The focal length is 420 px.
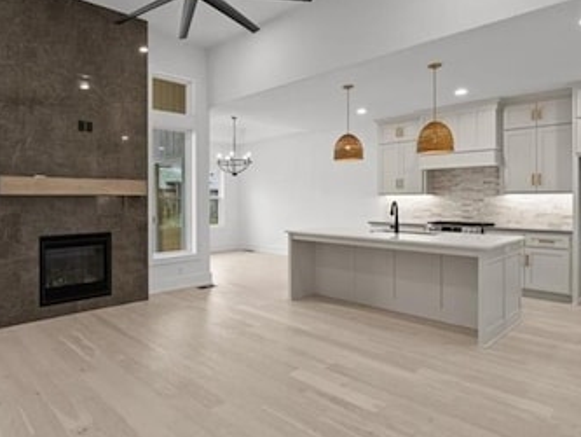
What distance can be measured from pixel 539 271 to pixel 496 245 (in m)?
2.36

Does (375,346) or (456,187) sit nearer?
(375,346)

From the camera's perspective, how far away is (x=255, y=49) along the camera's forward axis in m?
5.44

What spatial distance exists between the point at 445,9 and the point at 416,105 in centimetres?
318

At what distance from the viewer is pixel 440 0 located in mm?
3826

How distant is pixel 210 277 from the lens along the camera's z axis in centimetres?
641

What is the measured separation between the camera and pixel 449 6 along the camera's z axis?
378 cm

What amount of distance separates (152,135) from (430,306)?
4033mm

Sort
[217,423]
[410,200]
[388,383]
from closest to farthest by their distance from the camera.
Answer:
[217,423] < [388,383] < [410,200]

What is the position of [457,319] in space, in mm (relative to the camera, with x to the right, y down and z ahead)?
(1585, 973, 4628)

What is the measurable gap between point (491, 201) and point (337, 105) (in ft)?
8.92

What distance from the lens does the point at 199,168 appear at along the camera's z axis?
6140 mm

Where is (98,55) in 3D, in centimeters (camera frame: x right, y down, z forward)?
(-235, -199, 468)

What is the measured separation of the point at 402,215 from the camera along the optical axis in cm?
812

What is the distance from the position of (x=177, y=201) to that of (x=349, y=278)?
2652mm

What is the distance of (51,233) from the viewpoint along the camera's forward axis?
4331 millimetres

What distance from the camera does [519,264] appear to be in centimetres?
499

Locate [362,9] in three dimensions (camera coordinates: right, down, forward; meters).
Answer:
(0.67, -2.12, 4.34)

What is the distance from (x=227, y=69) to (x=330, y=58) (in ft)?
5.98

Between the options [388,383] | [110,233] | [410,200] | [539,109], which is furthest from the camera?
[410,200]

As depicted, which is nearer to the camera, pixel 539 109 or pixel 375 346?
pixel 375 346

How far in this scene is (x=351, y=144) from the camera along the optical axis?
16.6ft
